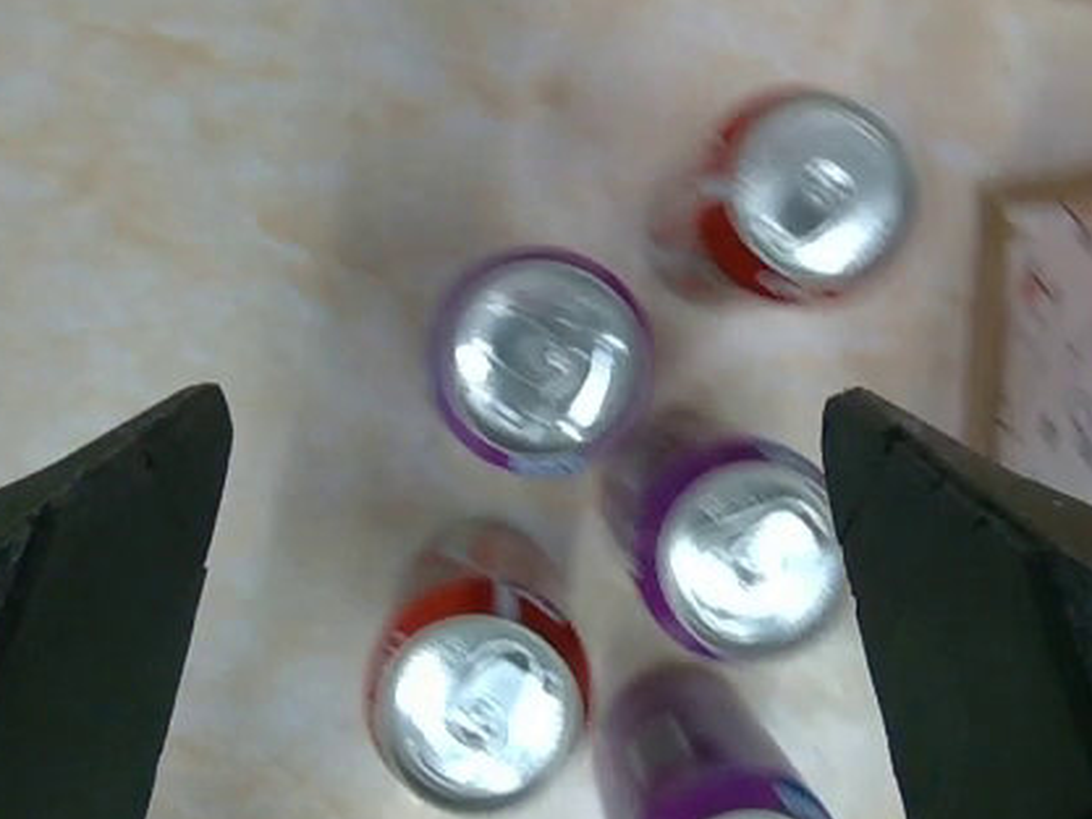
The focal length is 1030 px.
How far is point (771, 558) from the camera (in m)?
0.281
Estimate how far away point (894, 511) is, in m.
0.122
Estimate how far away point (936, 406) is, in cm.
39.7
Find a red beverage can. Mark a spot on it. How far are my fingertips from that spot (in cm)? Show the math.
Where the fingertips would meet: pixel (528, 418), depth ≈ 14.9 cm
Red beverage can: pixel (789, 208), depth ≈ 28.5 cm
Ahead = object depth - fingertip depth = 28.5 - 14.9 = 13.6 cm
Right of the fingertips ≈ 7.4 cm
Down from the fingertips ≈ -4.1 cm
Distance = sqrt(ahead^2 + right^2 + down^2) = sqrt(13.6^2 + 7.4^2 + (-4.1)^2) = 16.0 cm
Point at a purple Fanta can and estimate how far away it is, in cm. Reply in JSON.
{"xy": [721, 519], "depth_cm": 28.2}
